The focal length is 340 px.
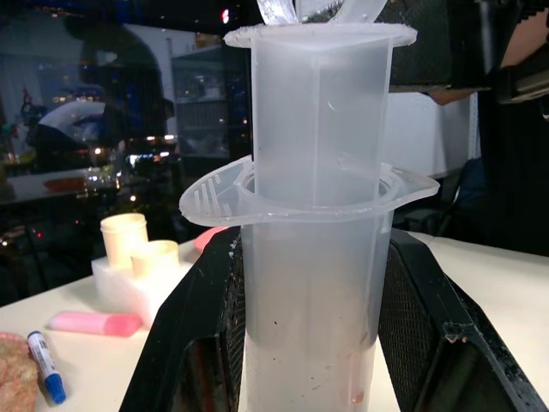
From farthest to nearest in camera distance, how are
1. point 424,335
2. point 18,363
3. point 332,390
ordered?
point 18,363 → point 332,390 → point 424,335

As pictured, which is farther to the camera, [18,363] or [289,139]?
[18,363]

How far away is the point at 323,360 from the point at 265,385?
0.02m

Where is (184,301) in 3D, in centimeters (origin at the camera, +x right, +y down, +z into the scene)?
(-1.8, 1.8, 6.6)

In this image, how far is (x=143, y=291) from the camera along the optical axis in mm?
411

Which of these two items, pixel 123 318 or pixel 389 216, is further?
pixel 123 318

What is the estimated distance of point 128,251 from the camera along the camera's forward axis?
45.6 cm

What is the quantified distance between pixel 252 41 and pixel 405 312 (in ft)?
0.21

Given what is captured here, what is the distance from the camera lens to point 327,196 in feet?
0.24

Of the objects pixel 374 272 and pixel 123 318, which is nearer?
pixel 374 272

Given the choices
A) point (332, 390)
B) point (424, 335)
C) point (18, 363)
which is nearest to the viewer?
point (424, 335)

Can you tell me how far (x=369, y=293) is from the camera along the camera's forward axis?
78 millimetres

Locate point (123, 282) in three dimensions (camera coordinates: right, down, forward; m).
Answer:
(-0.198, 0.098, 0.437)

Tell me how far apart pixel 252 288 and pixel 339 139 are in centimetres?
4.1

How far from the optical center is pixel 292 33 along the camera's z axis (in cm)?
6.6

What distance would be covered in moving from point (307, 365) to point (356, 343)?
0.01 metres

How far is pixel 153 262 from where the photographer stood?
1.416ft

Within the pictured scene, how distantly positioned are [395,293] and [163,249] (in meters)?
0.43

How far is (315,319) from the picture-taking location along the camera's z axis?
7.8 centimetres

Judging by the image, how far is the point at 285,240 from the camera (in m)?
0.07

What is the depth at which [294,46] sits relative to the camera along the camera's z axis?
0.07 metres

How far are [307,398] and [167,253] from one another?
0.39 meters

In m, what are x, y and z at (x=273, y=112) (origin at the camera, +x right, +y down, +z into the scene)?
(0.000, -0.020, 0.071)
